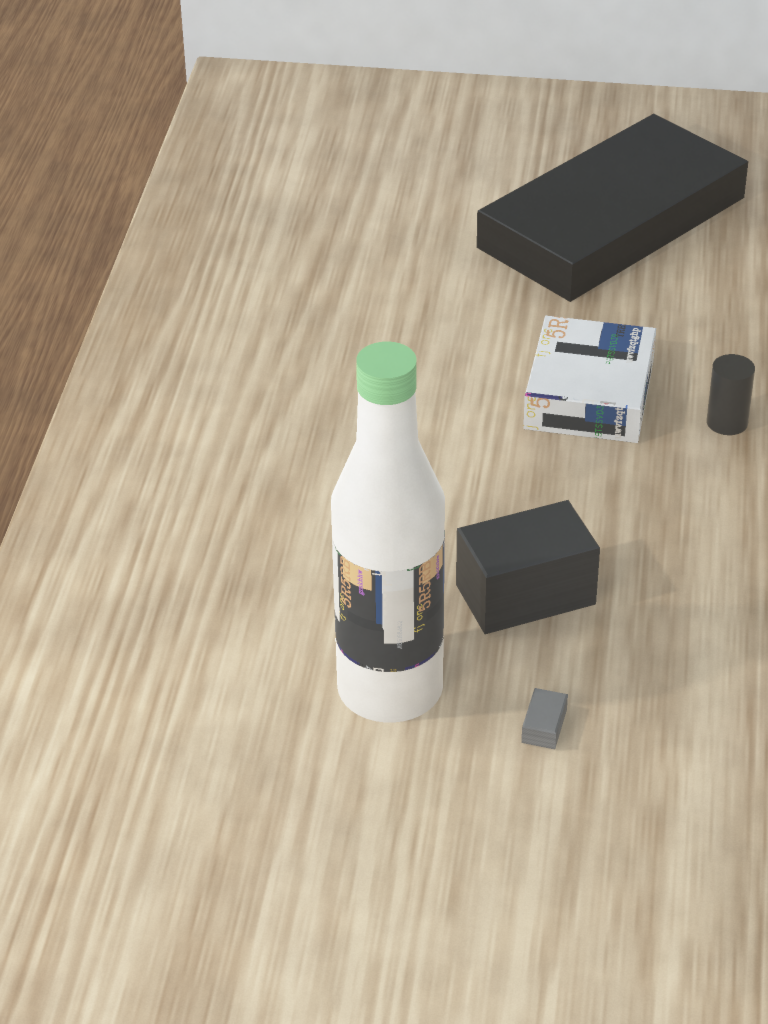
How far does the cylinder at pixel <730, 394> lie from the point of view of this shot? 1.4 m
Could you check which is nearer to the camera, the block at pixel <544, 718> or point <247, 159>? the block at pixel <544, 718>
Which would the camera see as farther away: the bottle at pixel <388, 550> or point <508, 326>? point <508, 326>
Under 0.7 m from the camera, point <660, 294>? (yes/no) no
Work out which of point <433, 429> and point <344, 687> is closer to the camera. point <344, 687>
Distance, point <247, 159> to the block at pixel <544, 718>? 0.6 m
Give the depth of point <2, 1022> relative to the camera. 1.1 m
